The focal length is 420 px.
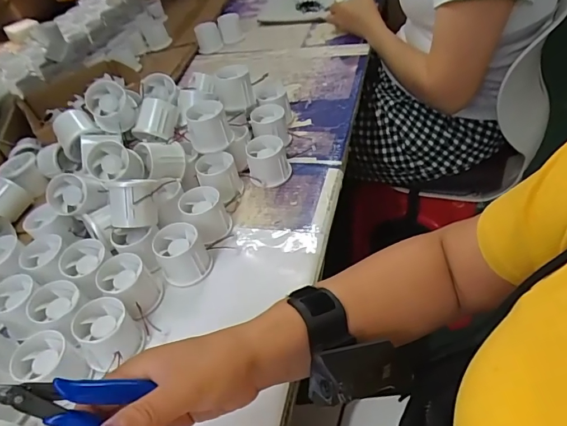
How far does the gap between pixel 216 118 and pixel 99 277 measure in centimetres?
24.0

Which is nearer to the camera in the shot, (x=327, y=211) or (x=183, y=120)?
(x=327, y=211)

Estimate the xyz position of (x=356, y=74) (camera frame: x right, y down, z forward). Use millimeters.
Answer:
(133, -254, 773)

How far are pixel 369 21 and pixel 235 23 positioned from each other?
1.084 feet

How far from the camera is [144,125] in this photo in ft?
1.96

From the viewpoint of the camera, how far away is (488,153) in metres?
0.83

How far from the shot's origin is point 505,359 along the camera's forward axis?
0.758ft

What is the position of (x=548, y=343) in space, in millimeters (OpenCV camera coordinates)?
(132, 65, 211)

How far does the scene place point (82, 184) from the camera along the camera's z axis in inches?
19.99

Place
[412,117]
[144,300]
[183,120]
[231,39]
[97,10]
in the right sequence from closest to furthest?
[144,300] < [183,120] < [412,117] < [231,39] < [97,10]

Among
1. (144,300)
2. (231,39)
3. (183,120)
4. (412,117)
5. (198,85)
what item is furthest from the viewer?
(231,39)

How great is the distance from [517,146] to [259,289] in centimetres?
60.8

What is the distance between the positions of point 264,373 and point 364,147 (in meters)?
0.64

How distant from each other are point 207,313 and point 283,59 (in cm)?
58.6

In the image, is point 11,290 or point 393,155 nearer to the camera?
point 11,290

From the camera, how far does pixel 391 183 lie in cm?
92.3

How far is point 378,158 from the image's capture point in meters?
0.85

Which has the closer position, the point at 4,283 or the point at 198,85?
the point at 4,283

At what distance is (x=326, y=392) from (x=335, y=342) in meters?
0.04

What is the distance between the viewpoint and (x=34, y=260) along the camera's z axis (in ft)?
1.63

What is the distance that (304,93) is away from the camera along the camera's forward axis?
2.442 feet

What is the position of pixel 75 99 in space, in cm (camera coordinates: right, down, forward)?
(-38.6, -21.0, 78.1)

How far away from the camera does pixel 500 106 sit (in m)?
0.73
